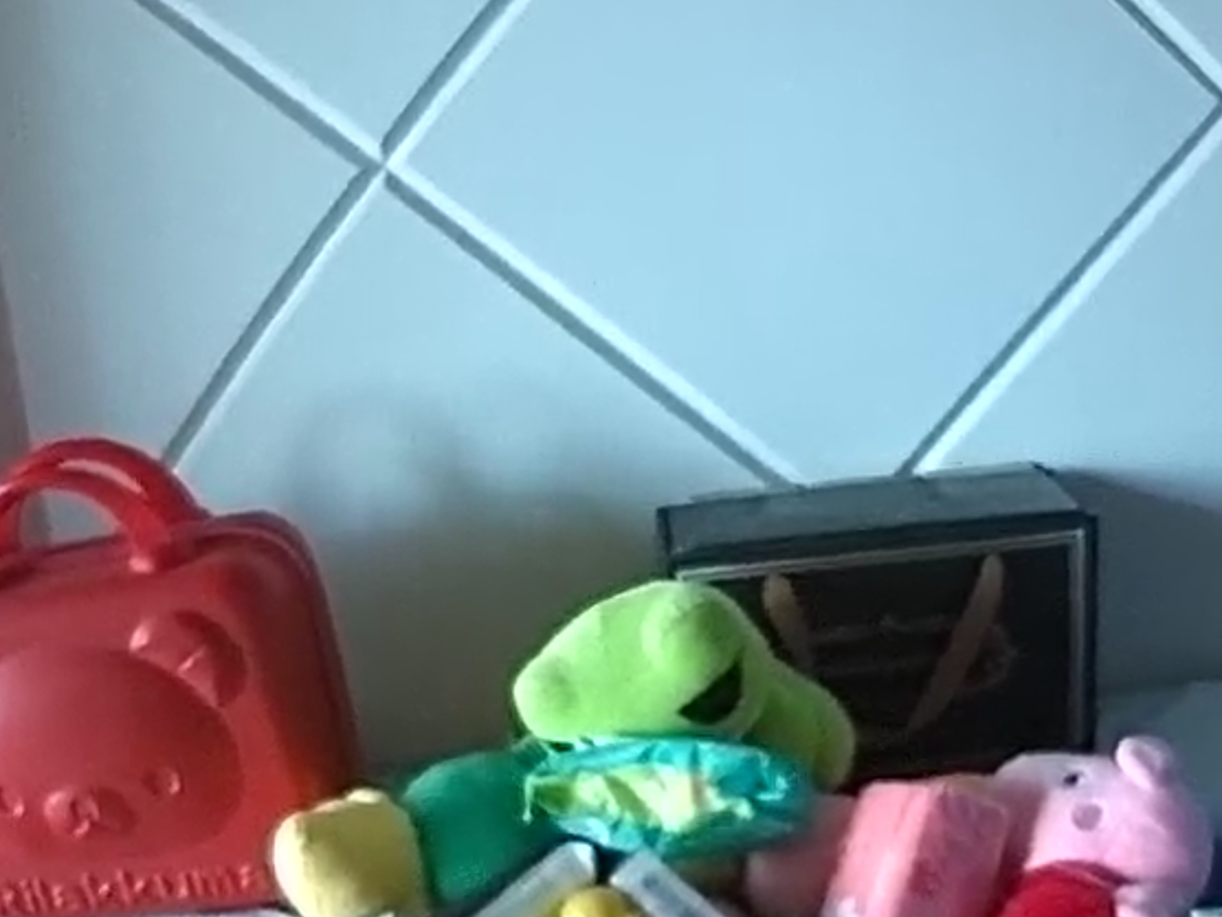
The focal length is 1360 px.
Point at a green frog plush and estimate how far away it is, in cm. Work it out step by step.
Pixel: (684, 674)
Endpoints: (680, 737), (708, 584)
Apparent size = sqrt((708 - 680)^2 + (737 - 584)^2) = 156 px
Actual size ≈ 8.1 cm
Depth = focal length * actual size / apparent size = 1360 * 8.1 / 156 = 70.6 cm
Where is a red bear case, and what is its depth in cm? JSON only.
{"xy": [97, 731], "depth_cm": 72.1}
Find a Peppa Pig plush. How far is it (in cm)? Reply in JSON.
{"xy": [1080, 915], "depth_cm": 59.5}
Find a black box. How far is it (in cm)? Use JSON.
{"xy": [878, 586], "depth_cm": 85.3}
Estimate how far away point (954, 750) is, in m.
0.892
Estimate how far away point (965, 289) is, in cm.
92.6
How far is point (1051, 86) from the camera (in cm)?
87.7
